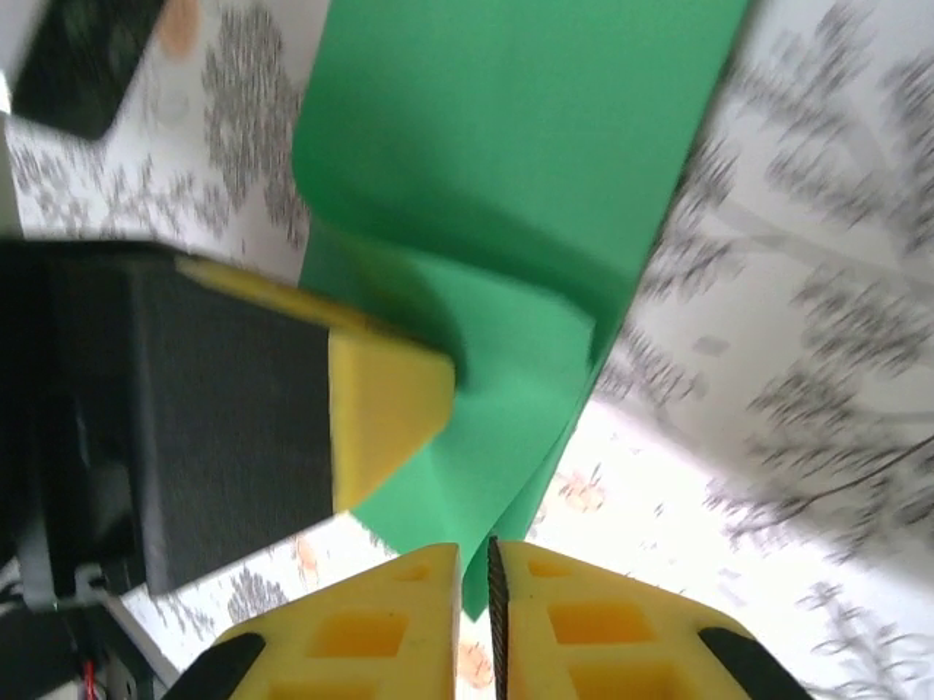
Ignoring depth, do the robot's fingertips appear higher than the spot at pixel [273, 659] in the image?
yes

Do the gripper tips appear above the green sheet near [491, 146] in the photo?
no

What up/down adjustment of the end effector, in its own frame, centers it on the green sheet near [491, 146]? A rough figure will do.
up 6 cm

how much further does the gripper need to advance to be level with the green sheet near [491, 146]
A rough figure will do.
6 cm

